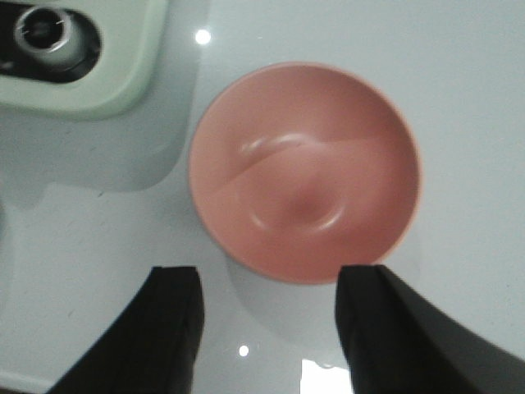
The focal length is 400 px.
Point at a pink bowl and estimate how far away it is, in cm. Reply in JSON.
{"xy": [305, 174], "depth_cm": 28.2}
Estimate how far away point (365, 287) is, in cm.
10.3
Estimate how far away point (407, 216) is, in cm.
22.8
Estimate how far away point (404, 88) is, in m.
0.308
